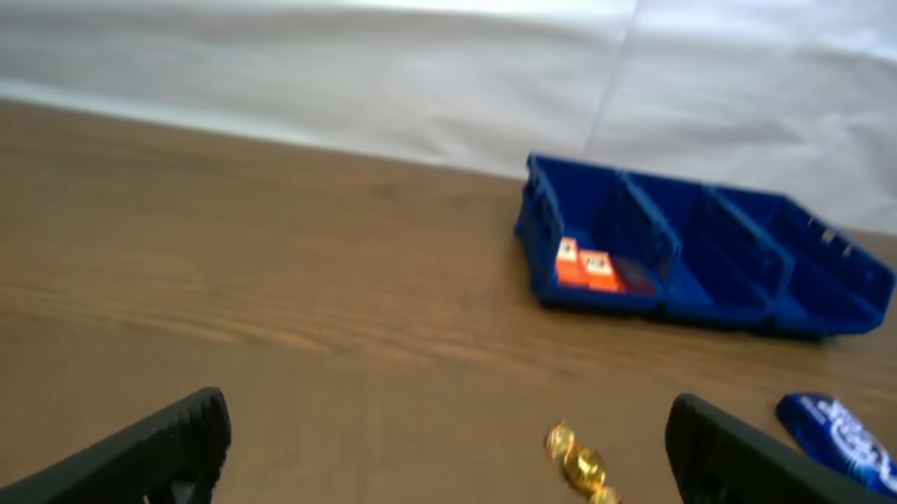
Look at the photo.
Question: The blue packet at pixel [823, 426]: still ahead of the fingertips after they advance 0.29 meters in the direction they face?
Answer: No.

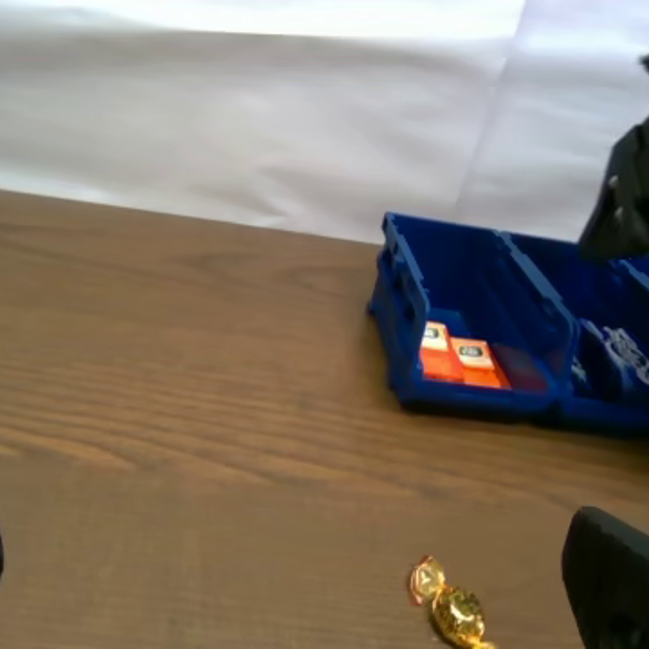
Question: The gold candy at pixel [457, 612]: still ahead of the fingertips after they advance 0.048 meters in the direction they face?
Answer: Yes.

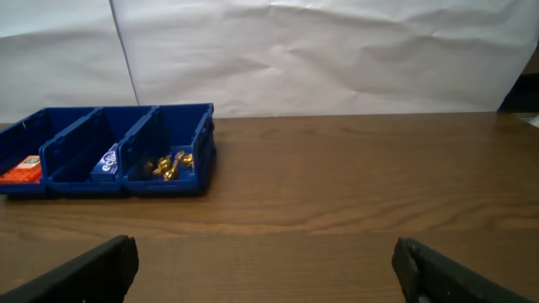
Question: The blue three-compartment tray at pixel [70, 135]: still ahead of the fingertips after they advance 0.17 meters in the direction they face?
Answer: Yes.

